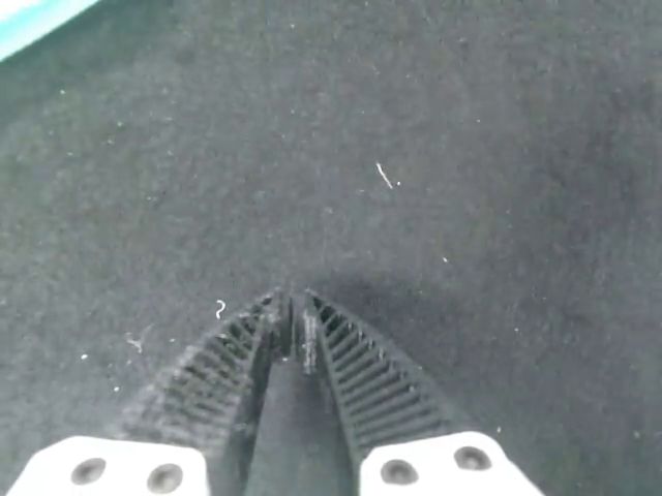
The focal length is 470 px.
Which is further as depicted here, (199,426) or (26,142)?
(26,142)

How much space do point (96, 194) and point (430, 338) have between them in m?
0.108

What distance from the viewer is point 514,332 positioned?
14.6cm

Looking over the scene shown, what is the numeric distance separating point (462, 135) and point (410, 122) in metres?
0.018

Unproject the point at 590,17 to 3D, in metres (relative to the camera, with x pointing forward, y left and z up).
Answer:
(0.159, -0.090, 0.076)

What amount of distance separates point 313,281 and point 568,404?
0.087 m

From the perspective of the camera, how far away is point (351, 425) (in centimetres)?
8.6

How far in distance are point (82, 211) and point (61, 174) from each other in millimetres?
12

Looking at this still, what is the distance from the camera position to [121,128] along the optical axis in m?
0.140

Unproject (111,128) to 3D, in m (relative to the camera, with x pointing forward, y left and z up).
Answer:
(0.139, 0.063, 0.033)

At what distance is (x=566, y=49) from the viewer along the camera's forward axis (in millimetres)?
157

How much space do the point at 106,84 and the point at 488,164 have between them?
0.395 feet

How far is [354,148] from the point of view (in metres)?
0.147

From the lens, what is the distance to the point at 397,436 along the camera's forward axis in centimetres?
8.3

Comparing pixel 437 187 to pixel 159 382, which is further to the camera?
pixel 437 187

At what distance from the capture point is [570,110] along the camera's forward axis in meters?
0.156

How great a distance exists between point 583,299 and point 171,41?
0.496ft

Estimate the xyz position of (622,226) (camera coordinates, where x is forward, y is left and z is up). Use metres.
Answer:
(0.154, -0.097, 0.005)

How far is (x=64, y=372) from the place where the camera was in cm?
13.2

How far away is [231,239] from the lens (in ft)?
0.459

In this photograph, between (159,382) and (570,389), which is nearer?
(159,382)
